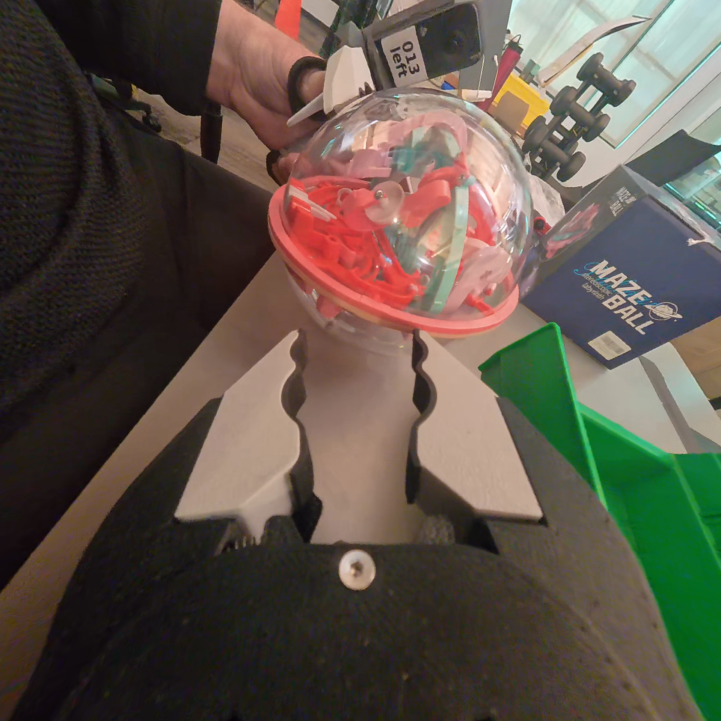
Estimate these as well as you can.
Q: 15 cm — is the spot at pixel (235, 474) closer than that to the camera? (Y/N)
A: Y
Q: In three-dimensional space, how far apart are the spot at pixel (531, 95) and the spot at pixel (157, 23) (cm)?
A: approximately 173.4 cm
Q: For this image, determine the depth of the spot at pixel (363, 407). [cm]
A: approximately 21.9 cm
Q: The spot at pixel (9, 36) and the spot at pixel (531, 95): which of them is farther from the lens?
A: the spot at pixel (531, 95)
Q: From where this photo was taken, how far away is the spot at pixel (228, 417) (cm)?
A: approximately 8.4 cm
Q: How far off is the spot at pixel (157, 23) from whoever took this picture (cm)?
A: approximately 22.5 cm
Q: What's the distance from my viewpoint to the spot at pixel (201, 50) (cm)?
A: approximately 24.0 cm
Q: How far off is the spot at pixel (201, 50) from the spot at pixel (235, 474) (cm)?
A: approximately 33.6 cm
